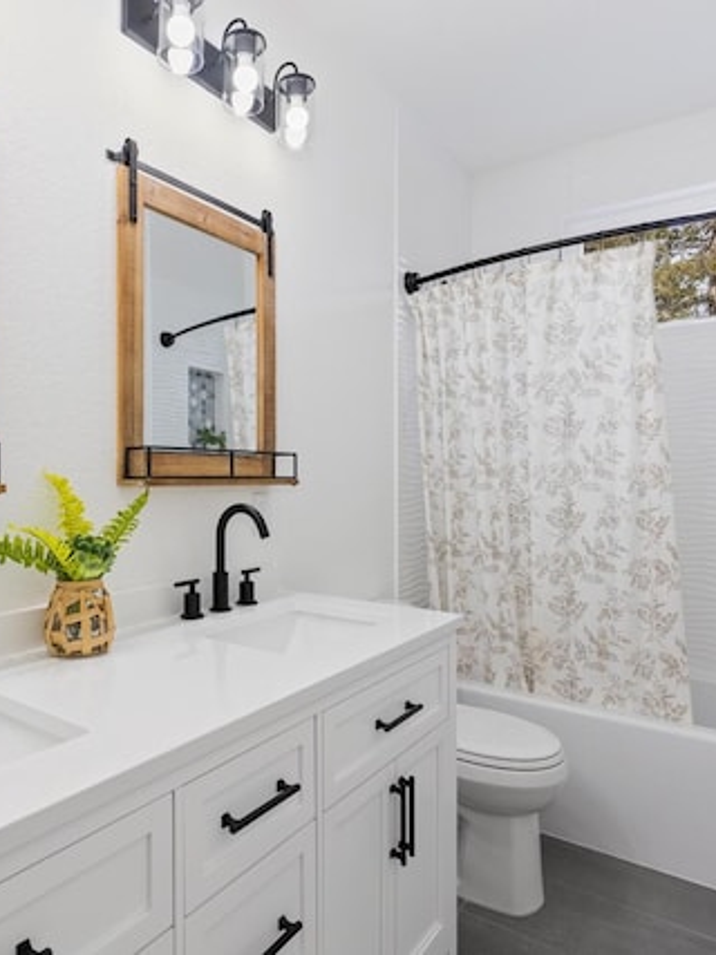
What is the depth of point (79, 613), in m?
1.211
